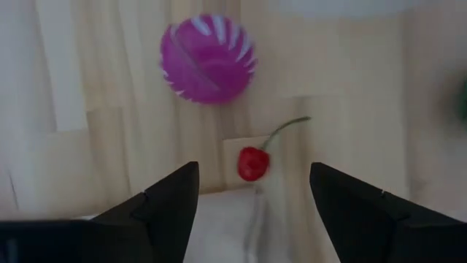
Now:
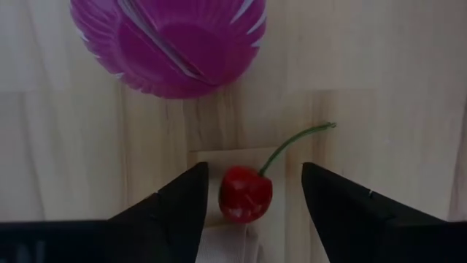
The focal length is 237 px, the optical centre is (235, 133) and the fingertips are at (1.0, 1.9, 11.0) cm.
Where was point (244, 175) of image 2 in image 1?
[252, 151]
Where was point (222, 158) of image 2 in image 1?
[238, 144]
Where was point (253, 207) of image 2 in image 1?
[258, 170]
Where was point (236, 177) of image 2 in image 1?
[247, 153]
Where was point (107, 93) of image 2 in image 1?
[168, 104]
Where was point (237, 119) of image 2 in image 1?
[246, 118]
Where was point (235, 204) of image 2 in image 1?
[247, 168]
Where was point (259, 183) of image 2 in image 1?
[261, 155]
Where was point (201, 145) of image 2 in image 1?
[223, 136]
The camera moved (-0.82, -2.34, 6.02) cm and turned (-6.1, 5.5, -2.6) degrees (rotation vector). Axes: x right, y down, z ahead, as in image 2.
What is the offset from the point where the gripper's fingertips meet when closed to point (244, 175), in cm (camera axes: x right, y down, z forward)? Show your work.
In image 1: (252, 151)
Lens distortion: small
Without the rotation = (252, 151) rotated by (6.1, -5.5, 2.6) degrees = (229, 126)
Disparity in y = 126 - 175 = -49 px
Pixels from centre = 126 - 133 = -7 px
Depth = (focal length * move down - pixels from centre * move ahead) / disparity = (237 * (-2.34) - (-7) * 6.02) / (-49) = (-554.58 - (-42.14)) / (-49) = -512.44 / (-49) = 10.5 cm
Right of the camera = (x - centre x) * depth / focal length = (244 - 235) * 10.5 / 237 = 0.4 cm
Down from the camera = (y - centre y) * depth / focal length = (175 - 133) * 10.5 / 237 = 1.9 cm
Offset = (right, down, depth) - fingertips = (0.4, 1.9, 10.5) - (1.0, 1.9, 11.0) = (-0.6, 0.0, -0.5) cm
Between the fingers? yes
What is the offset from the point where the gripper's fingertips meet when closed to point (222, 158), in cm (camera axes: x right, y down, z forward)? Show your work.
In image 1: (238, 144)
Lens distortion: small
Without the rotation = (238, 144) rotated by (6.1, -5.5, 2.6) degrees = (215, 118)
Disparity in y = 118 - 158 = -40 px
Pixels from centre = 118 - 133 = -15 px
Depth = (focal length * move down - pixels from centre * move ahead) / disparity = (237 * (-2.34) - (-15) * 6.02) / (-40) = (-554.58 - (-90.3)) / (-40) = -464.28 / (-40) = 11.6 cm
Right of the camera = (x - centre x) * depth / focal length = (222 - 235) * 11.6 / 237 = -0.6 cm
Down from the camera = (y - centre y) * depth / focal length = (158 - 133) * 11.6 / 237 = 1.2 cm
Offset = (right, down, depth) - fingertips = (-0.6, 1.2, 11.6) - (1.0, 1.9, 11.0) = (-1.6, -0.7, 0.6) cm
Between the fingers? maybe
